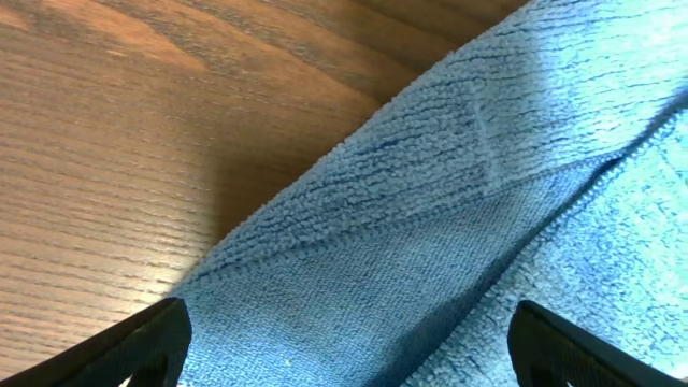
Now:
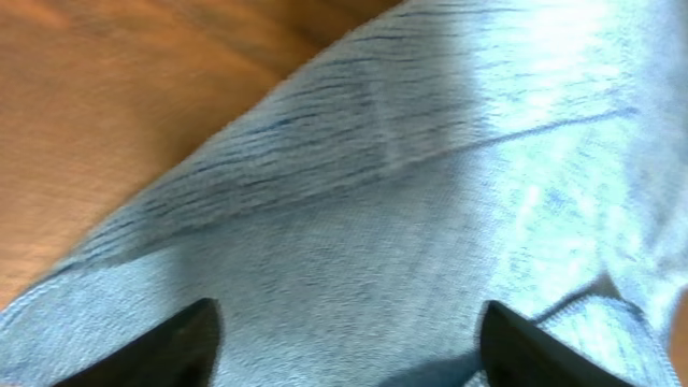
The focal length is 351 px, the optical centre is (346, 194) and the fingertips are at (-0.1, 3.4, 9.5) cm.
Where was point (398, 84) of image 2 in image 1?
[499, 102]
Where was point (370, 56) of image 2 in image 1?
[470, 76]
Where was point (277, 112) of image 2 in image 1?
[380, 134]
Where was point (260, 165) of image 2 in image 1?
[369, 184]
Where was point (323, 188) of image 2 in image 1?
[426, 207]
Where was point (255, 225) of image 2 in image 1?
[358, 241]
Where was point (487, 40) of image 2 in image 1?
[592, 51]
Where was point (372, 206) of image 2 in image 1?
[469, 225]
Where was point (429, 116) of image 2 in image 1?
[530, 133]
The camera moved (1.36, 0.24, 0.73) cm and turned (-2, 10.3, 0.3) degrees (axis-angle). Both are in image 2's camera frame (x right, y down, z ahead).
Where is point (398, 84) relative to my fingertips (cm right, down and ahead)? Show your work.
Match in image 1: (499, 102)
Lens distortion: small
Corrected for the turn = (499, 102) rotated by (2, -10.3, -0.3) degrees = (429, 94)
Shift in x = 429 - 398 = 31 px
Pixels from centre = 429 - 346 = 83 px
Depth = (focal length * move right - pixels from centre * move ahead) / shift = (351 * 1.36 - 83 * 0.73) / 31 = (477.36 - 60.59) / 31 = 416.77 / 31 = 13.4 cm
Right of the camera = (x - centre x) * depth / focal length = (398 - 346) * 13.4 / 351 = 2.0 cm
Down from the camera = (y - centre y) * depth / focal length = (84 - 194) * 13.4 / 351 = -4.2 cm
From the fingertips = (right, down, depth) - fingertips = (2.0, -4.2, 13.4) - (-0.1, 3.4, 9.5) = (2.1, -7.6, 3.9) cm
Is that point where the fingertips would close? no
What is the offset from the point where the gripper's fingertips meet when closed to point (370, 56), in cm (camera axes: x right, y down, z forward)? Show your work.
Match in image 1: (470, 76)
Lens distortion: small
Corrected for the turn = (470, 76) rotated by (2, -10.3, -0.3) degrees = (403, 67)
Shift in x = 403 - 370 = 33 px
Pixels from centre = 403 - 346 = 57 px
Depth = (focal length * move right - pixels from centre * move ahead) / shift = (351 * 1.36 - 57 * 0.73) / 33 = (477.36 - 41.61) / 33 = 435.75 / 33 = 13.2 cm
Right of the camera = (x - centre x) * depth / focal length = (370 - 346) * 13.2 / 351 = 0.9 cm
Down from the camera = (y - centre y) * depth / focal length = (56 - 194) * 13.2 / 351 = -5.2 cm
From the fingertips = (right, down, depth) - fingertips = (0.9, -5.2, 13.2) - (-0.1, 3.4, 9.5) = (1.0, -8.6, 3.7) cm
Is that point where the fingertips would close? no
